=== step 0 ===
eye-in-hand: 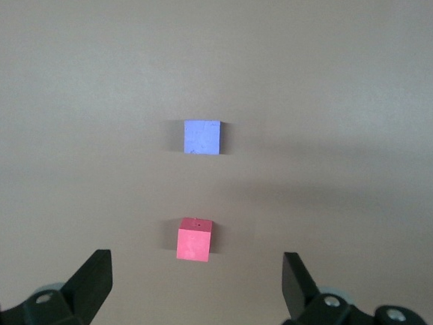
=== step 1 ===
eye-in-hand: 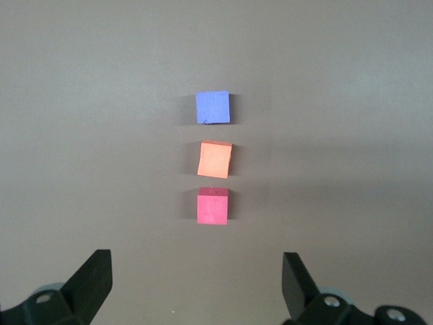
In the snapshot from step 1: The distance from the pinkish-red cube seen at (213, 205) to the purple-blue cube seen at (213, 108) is 19.0cm.
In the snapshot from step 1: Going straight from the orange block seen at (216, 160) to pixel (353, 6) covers 40.2cm.
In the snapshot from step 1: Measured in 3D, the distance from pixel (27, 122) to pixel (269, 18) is 55.4cm.
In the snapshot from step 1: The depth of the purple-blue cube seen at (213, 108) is 54.4cm.
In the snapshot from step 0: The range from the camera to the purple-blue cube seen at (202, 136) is 50.6cm.
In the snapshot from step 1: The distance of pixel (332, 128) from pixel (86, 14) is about 55.4cm.
